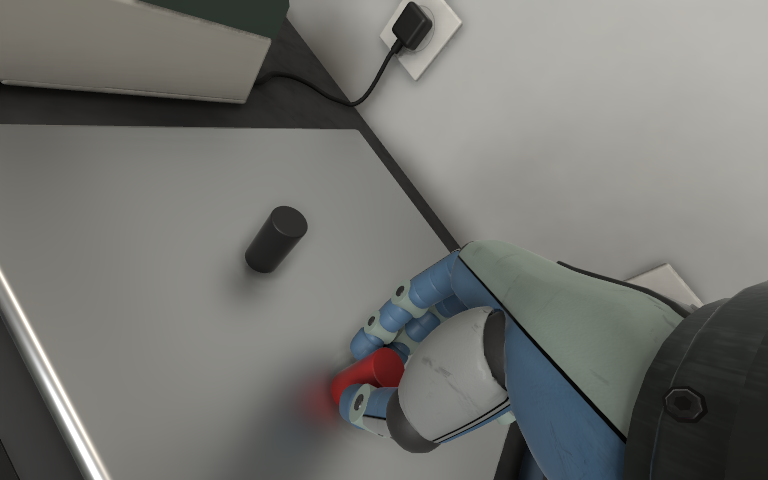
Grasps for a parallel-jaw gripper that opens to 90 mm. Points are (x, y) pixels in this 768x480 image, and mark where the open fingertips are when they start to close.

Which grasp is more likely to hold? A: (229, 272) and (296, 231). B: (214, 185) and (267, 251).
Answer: A

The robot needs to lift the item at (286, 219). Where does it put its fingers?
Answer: [[236, 219], [294, 284]]

